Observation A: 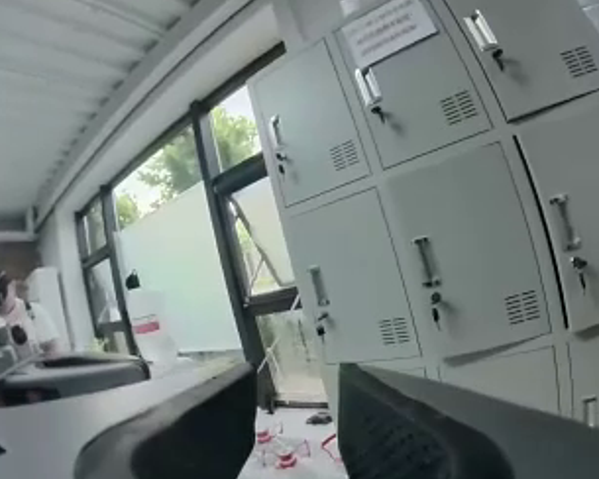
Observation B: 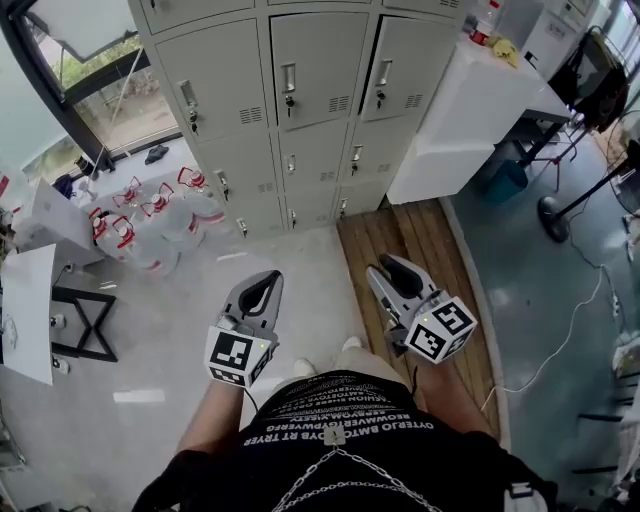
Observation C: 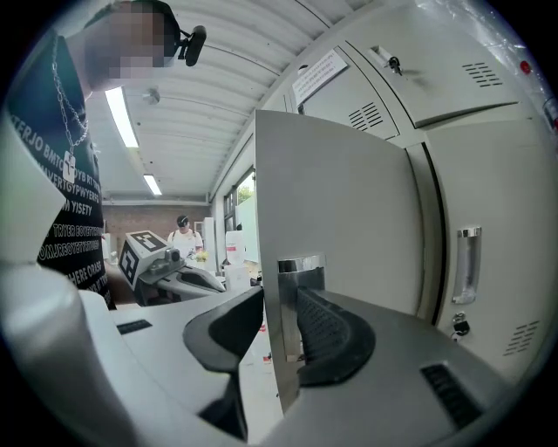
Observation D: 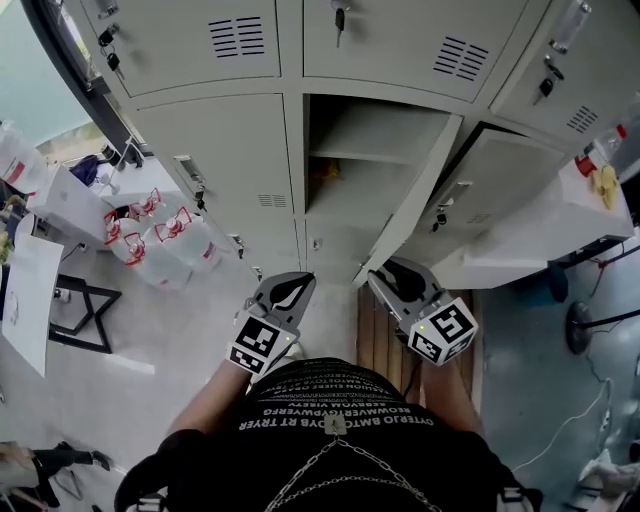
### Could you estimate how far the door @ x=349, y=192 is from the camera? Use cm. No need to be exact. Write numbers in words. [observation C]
Twelve centimetres

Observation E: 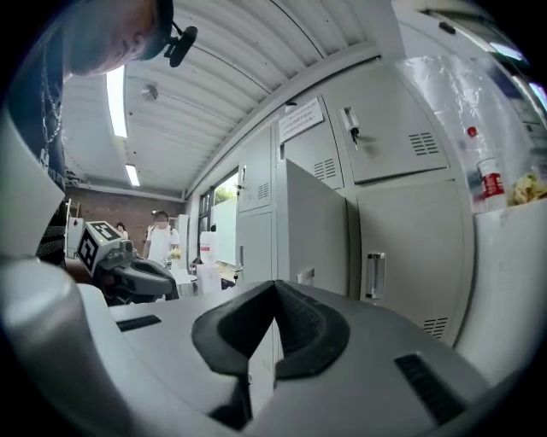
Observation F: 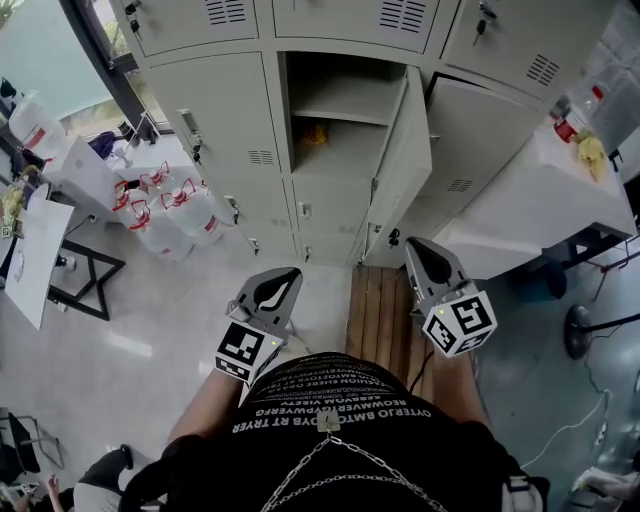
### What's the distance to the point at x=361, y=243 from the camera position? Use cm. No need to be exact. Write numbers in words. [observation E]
Twenty-eight centimetres

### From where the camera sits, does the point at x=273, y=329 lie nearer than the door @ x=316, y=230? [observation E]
No

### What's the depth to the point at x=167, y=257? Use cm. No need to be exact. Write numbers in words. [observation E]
One hundred thirty-two centimetres

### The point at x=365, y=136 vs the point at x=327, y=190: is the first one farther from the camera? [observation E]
Yes

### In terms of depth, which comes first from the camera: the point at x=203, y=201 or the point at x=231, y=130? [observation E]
The point at x=231, y=130

